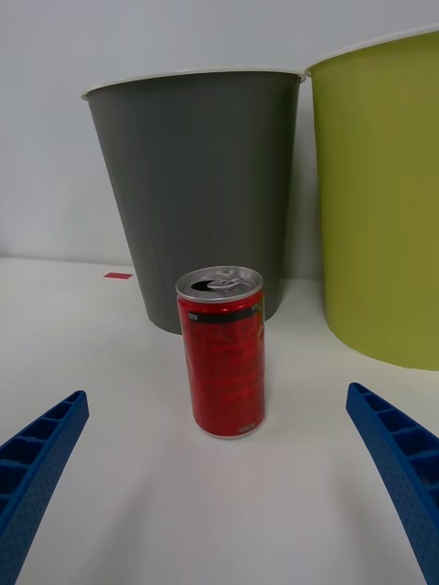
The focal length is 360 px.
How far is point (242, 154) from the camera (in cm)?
28.4
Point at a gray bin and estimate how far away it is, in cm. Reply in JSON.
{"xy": [198, 192], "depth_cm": 29.2}
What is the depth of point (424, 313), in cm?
27.0
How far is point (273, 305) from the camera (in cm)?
39.5
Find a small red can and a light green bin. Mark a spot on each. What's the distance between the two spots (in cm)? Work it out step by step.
Small red can: pixel (223, 362), depth ~ 20.9 cm
Light green bin: pixel (380, 201), depth ~ 25.0 cm
Offset across the image ~ 15.2 cm
Depth offset = 25.0 - 20.9 = 4.1 cm
Total distance = sqrt(offset across the image**2 + depth offset**2) = sqrt(15.2**2 + 4.1**2) = 15.7 cm
